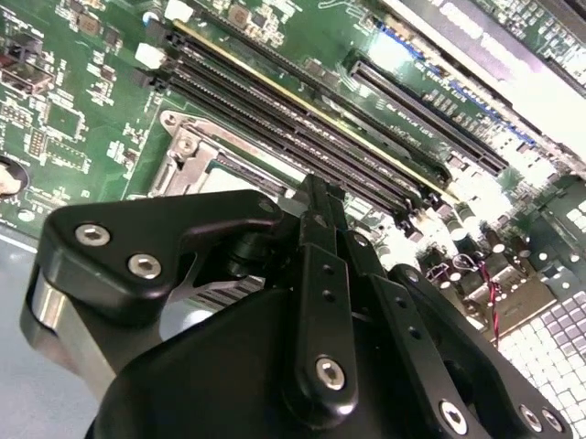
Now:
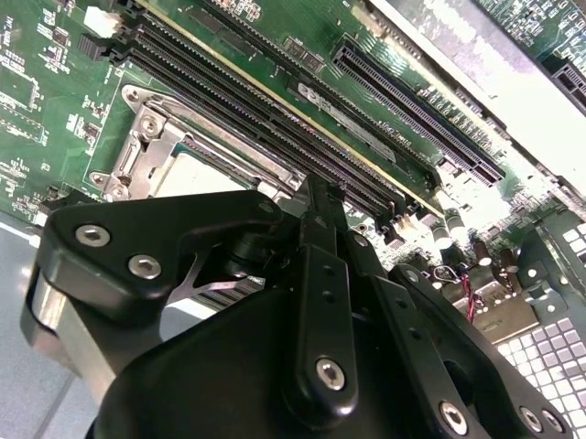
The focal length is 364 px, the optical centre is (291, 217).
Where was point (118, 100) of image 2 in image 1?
[156, 125]
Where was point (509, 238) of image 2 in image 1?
[517, 225]
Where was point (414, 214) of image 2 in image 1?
[430, 207]
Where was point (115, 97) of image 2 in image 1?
[154, 123]
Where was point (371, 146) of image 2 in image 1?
[388, 146]
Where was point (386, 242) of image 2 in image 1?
[407, 236]
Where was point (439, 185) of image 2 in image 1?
[450, 178]
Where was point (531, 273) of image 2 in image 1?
[542, 256]
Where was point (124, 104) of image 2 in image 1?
[162, 129]
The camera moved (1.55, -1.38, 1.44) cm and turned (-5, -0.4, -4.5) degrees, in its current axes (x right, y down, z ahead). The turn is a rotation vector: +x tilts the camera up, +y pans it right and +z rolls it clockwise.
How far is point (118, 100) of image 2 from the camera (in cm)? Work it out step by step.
Same point in image 1: (156, 125)
Lens distortion: small
Corrected for the turn = (156, 125) rotated by (5, 0.4, 4.5) degrees = (164, 80)
Shift in x = 164 - 118 = 46 px
Pixels from centre = 164 - 291 = -127 px
Depth = (focal length * move right - pixels from centre * move ahead) / shift = (364 * 1.55 - (-127) * 1.44) / 46 = (564.2 - (-182.88)) / 46 = 747.08 / 46 = 16.2 cm
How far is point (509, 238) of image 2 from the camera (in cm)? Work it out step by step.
Same point in image 1: (517, 225)
Lens distortion: small
Corrected for the turn = (517, 225) rotated by (5, 0.4, 4.5) degrees = (520, 211)
Shift in y = 211 - 238 = -27 px
Pixels from centre = 211 - 217 = -6 px
Depth = (focal length * move down - pixels from centre * move ahead) / shift = (364 * (-1.38) - (-6) * 1.44) / (-27) = (-502.32 - (-8.64)) / (-27) = -493.68 / (-27) = 18.3 cm
